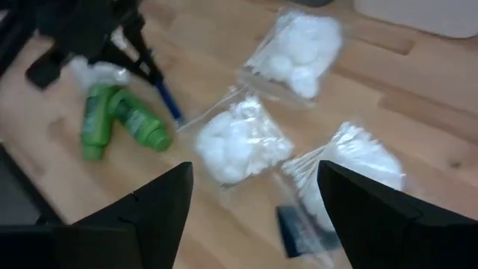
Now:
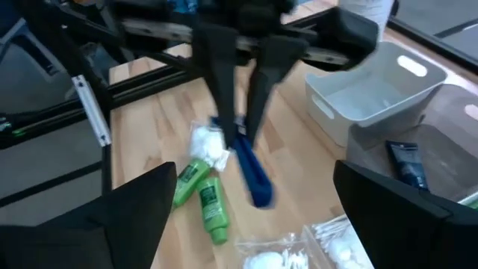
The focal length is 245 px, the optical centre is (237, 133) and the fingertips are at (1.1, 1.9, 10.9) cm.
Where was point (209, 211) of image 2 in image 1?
[132, 124]
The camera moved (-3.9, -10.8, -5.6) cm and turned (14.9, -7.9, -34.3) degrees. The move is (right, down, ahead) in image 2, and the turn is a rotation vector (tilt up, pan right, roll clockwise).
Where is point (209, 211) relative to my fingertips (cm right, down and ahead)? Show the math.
Match in image 1: (132, 124)
Lens distortion: small
Without the rotation = (132, 124) rotated by (-14.9, 7.9, 34.3) degrees = (173, 138)
Disparity in y = 138 - 211 = -73 px
Pixels from centre = 138 - 133 = 5 px
Depth = (focal length * move down - pixels from centre * move ahead) / disparity = (245 * (-10.8) - 5 * (-5.6)) / (-73) = (-2646 - (-28)) / (-73) = -2618 / (-73) = 35.9 cm
Right of the camera = (x - centre x) * depth / focal length = (209 - 237) * 35.9 / 245 = -4.1 cm
Down from the camera = (y - centre y) * depth / focal length = (211 - 133) * 35.9 / 245 = 11.4 cm
From the fingertips = (right, down, depth) - fingertips = (-4.1, 11.4, 35.9) - (1.1, 1.9, 10.9) = (-5.2, 9.5, 25.0) cm
Between the fingers? no
